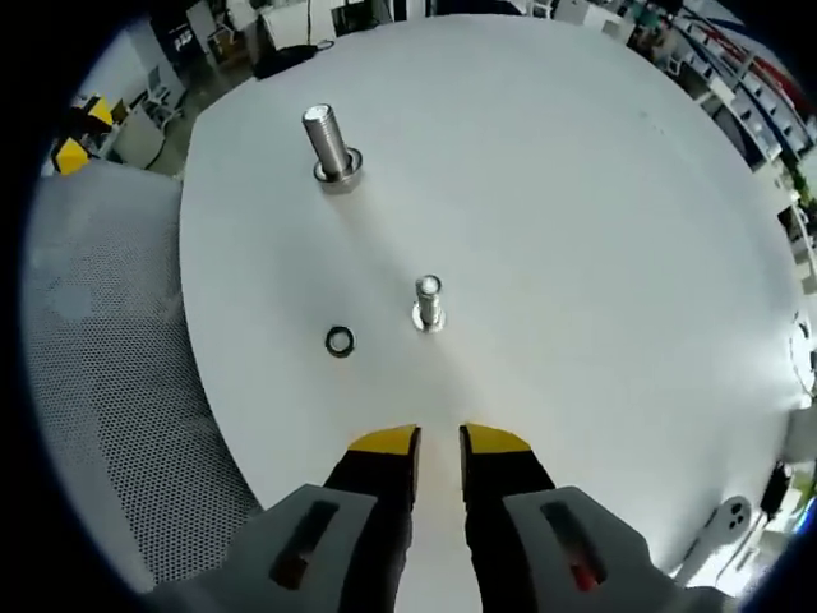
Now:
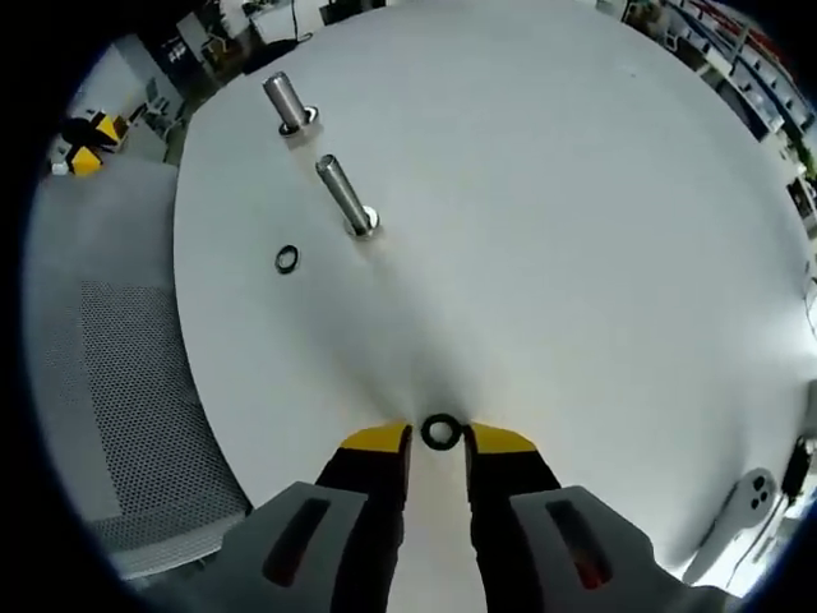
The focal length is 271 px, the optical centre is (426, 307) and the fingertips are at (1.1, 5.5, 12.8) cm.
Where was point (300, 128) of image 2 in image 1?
[342, 177]
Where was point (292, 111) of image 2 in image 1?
[335, 156]
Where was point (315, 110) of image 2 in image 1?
[358, 154]
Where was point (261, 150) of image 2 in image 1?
[277, 170]
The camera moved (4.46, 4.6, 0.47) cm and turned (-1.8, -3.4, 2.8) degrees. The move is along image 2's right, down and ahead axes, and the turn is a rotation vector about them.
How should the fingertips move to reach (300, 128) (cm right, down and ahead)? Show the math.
Same point in image 1: (342, 177)
Lens distortion: too large to triangulate
Estimated depth ≈ 16.1 cm
Right of the camera ≈ -9.9 cm
Down from the camera ≈ -14.0 cm
Offset = (right, down, depth) − fingertips = (-9.9, -14.0, 16.1) − (1.1, 5.5, 12.8) = (-11.0, -19.5, 3.3) cm
Is that point where the fingertips would close? no
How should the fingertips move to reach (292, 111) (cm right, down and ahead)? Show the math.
Same point in image 1: (335, 156)
Lens distortion: too large to triangulate
Estimated depth ≈ 14.6 cm
Right of the camera ≈ -10.1 cm
Down from the camera ≈ -14.8 cm
Offset = (right, down, depth) − fingertips = (-10.1, -14.8, 14.6) − (1.1, 5.5, 12.8) = (-11.2, -20.3, 1.8) cm
Is that point where the fingertips would close? no
